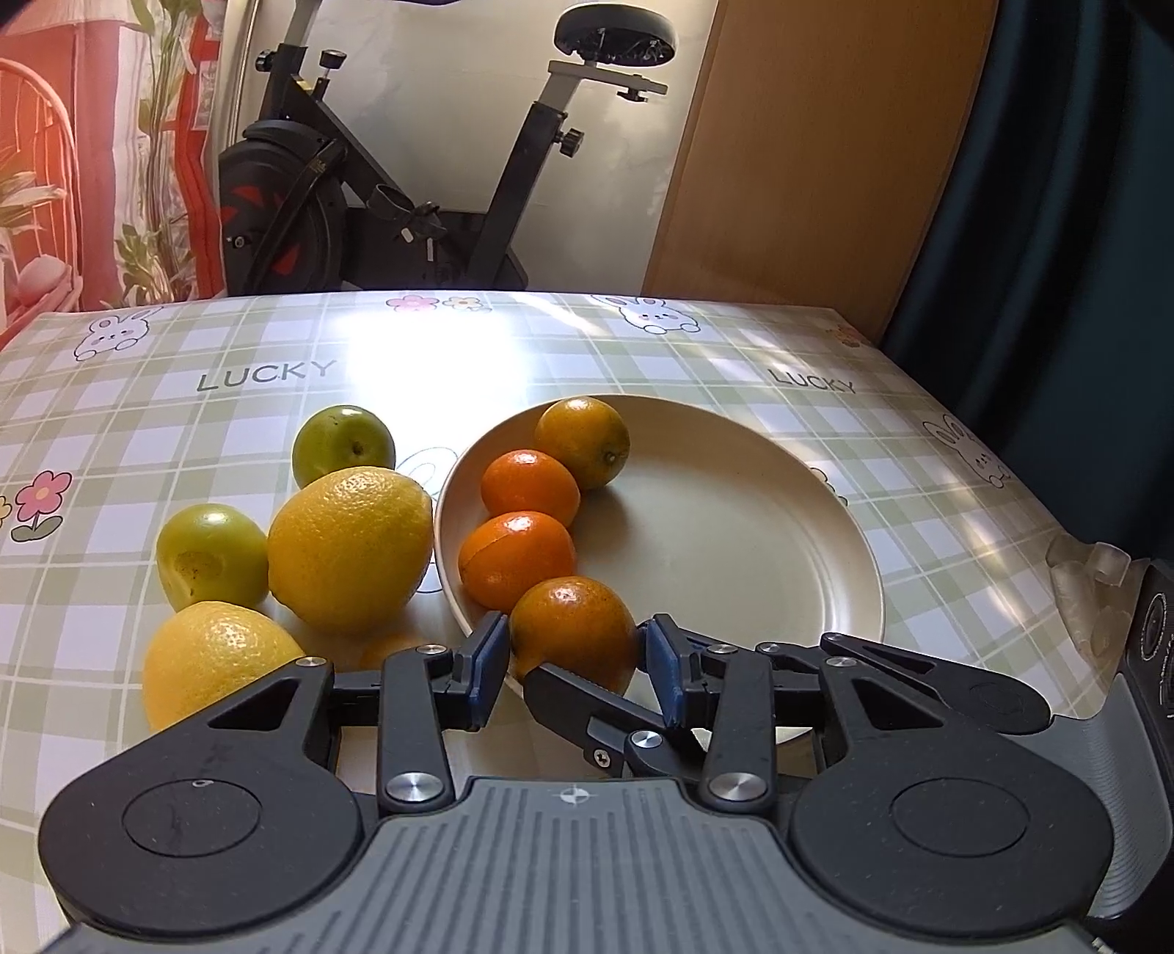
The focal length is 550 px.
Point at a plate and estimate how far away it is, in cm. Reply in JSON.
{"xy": [715, 531], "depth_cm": 24.7}
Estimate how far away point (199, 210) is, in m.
0.72
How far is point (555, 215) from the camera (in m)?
1.15
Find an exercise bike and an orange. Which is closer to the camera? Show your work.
Exercise bike: pixel (291, 230), depth ≈ 88.4 cm
Orange: pixel (515, 551), depth ≈ 17.2 cm
Compare the depths: 17.2 < 88.4
Answer: orange
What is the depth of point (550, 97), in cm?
70.2
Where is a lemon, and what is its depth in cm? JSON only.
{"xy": [210, 650], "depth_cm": 11.4}
